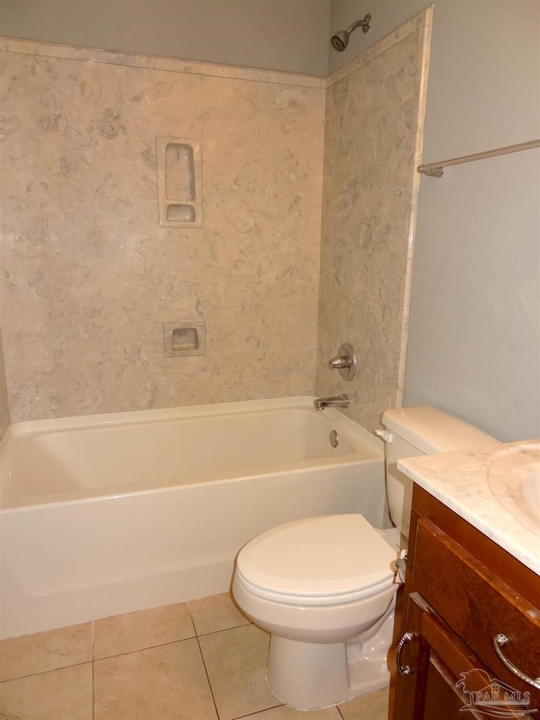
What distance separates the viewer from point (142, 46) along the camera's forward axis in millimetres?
2000

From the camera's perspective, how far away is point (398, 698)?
39.4 inches

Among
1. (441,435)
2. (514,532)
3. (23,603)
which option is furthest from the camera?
(23,603)

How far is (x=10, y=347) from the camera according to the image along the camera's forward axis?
209 cm

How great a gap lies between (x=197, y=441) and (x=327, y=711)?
4.07 ft

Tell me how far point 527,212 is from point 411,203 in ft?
1.66

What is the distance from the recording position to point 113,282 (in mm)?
2168

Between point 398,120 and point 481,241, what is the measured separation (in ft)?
2.06

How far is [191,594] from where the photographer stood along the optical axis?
180 centimetres

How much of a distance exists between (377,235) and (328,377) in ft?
2.59

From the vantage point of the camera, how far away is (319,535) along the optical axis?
1393 mm

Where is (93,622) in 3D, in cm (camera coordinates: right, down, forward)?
(-63, 93, 170)

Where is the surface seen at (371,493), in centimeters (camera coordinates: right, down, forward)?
(40, 52, 189)

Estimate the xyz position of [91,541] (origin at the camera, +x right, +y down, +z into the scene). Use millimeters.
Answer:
(-603, 613, 1627)

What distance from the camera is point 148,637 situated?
1635mm

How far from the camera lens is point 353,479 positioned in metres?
1.85

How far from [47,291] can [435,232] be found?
1.60 metres

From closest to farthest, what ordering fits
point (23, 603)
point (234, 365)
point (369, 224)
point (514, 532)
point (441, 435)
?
point (514, 532)
point (441, 435)
point (23, 603)
point (369, 224)
point (234, 365)

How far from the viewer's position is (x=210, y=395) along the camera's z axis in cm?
242

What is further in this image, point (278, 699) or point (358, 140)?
point (358, 140)

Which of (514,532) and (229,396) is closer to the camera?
(514,532)

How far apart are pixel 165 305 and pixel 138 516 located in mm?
1003

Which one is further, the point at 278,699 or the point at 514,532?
the point at 278,699
